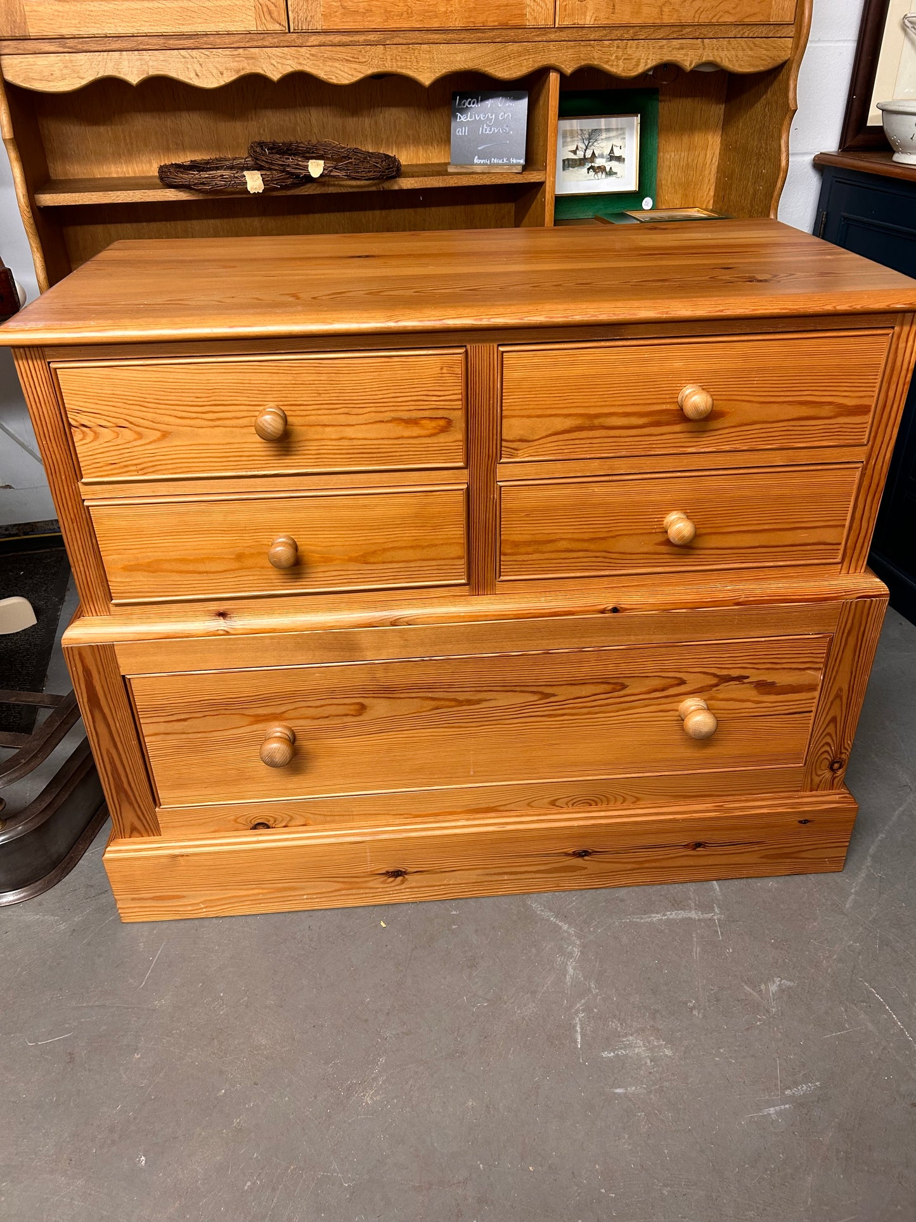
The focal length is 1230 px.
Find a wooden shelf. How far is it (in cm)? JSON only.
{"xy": [310, 188], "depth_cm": 199.1}
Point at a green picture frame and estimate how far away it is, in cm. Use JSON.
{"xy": [645, 149], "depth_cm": 213.2}
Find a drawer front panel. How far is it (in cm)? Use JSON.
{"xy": [477, 720], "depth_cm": 173.6}
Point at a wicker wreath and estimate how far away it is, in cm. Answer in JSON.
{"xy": [326, 154], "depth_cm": 198.2}
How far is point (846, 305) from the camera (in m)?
1.53
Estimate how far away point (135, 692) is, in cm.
167.3
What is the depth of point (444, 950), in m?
1.75
